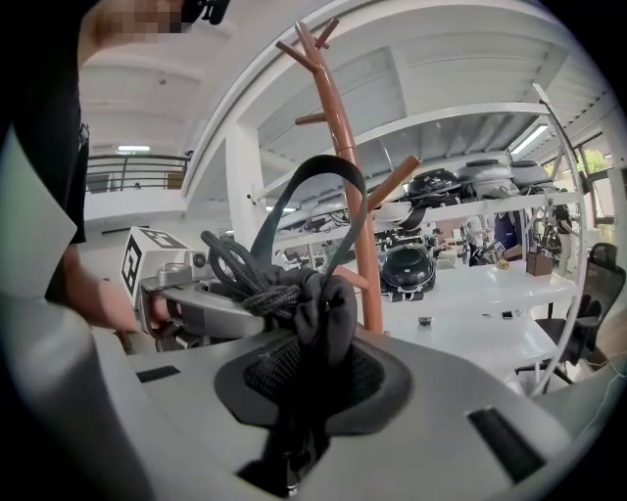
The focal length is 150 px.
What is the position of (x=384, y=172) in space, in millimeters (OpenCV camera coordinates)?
(653, -736, 1172)

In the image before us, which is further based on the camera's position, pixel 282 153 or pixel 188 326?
pixel 282 153

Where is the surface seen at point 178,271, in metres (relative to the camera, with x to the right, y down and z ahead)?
(-0.151, 0.020, 0.133)

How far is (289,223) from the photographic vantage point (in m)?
1.237

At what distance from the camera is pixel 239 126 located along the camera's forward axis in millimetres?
1181

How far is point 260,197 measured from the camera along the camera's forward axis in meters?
1.169

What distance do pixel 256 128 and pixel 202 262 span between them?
1918 mm

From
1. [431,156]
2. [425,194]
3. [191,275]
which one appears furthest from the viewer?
[431,156]

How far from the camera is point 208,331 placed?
0.334 feet

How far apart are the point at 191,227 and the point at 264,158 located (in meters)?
3.108

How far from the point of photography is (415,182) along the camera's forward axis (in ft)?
2.274

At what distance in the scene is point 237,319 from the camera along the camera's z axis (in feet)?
0.322

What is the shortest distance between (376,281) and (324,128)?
2534 mm

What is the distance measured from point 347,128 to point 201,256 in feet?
0.949

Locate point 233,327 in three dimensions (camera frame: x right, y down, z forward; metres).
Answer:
(-0.060, 0.056, 0.099)

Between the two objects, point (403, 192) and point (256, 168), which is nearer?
point (403, 192)

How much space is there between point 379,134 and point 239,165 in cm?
120.7

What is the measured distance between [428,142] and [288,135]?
196.3cm

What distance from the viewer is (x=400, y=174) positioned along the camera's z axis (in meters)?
0.158

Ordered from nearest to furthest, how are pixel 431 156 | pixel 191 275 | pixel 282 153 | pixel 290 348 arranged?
pixel 290 348 → pixel 191 275 → pixel 431 156 → pixel 282 153

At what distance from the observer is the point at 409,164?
0.481 ft

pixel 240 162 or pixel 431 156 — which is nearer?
pixel 431 156

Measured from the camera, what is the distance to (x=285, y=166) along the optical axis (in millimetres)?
2512
